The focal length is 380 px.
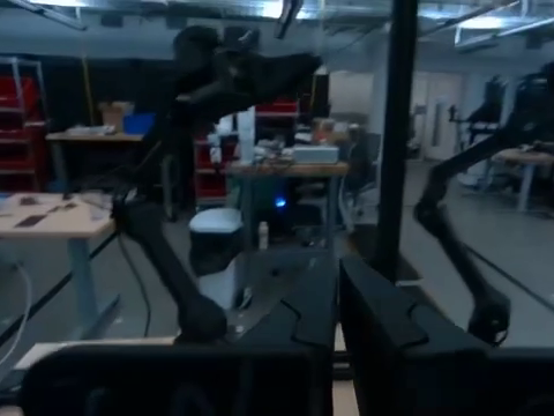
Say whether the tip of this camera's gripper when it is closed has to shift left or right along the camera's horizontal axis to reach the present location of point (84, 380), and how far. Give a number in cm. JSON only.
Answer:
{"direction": "left", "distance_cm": 3.8}

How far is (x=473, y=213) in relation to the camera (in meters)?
4.66

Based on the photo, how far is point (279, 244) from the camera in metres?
2.88

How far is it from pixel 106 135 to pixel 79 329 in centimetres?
242.7

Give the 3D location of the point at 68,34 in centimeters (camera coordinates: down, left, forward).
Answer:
(-205.5, 245.0, 463.1)

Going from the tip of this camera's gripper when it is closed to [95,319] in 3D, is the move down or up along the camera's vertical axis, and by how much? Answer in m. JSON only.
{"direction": "down", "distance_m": 0.702}

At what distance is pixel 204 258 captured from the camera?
2582 mm

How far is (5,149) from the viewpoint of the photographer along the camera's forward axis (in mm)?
4479

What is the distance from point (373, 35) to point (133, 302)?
4.09m

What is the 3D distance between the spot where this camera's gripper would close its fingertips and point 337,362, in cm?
76.0

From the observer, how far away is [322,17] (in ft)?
15.22

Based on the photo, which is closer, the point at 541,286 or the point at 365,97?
the point at 541,286

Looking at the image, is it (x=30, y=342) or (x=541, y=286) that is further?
(x=541, y=286)

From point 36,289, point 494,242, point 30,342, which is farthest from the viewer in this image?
point 494,242

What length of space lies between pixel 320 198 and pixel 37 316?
2142 mm

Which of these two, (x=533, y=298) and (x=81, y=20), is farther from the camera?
(x=81, y=20)

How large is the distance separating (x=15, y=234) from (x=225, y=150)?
4.218 feet

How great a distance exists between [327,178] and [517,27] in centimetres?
375.4

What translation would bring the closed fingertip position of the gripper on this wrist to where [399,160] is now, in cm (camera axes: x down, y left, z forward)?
(-10.4, -19.6, 53.0)

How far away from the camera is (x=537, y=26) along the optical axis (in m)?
4.35

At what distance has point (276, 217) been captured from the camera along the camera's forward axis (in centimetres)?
295.8

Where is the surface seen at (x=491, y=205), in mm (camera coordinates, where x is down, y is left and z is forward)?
(-41, -2962, 4911)

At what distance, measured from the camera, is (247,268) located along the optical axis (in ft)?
9.31

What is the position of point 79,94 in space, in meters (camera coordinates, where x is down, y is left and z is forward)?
(-1.323, 2.291, 4.548)

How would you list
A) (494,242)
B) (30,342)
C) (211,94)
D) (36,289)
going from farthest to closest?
(494,242) > (36,289) > (30,342) > (211,94)

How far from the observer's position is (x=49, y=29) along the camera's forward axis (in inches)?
181.45

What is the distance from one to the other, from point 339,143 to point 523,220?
3066 millimetres
